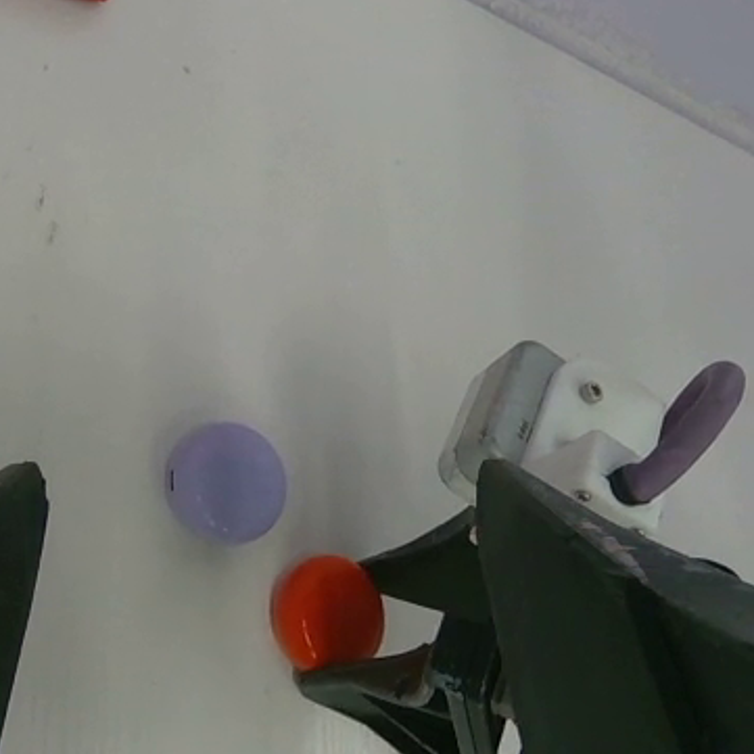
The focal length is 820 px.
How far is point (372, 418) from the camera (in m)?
0.390
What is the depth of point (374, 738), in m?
0.338
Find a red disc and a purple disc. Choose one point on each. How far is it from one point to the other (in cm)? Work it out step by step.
Red disc: at (324, 602), depth ≈ 32.2 cm
Purple disc: at (226, 473), depth ≈ 32.0 cm
Offset across the image ≈ 6.4 cm
Depth offset = 32.2 − 32.0 = 0.2 cm
Total distance = √(offset across the image² + depth offset²) = √(6.4² + 0.2²) = 6.4 cm
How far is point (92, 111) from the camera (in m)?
0.358
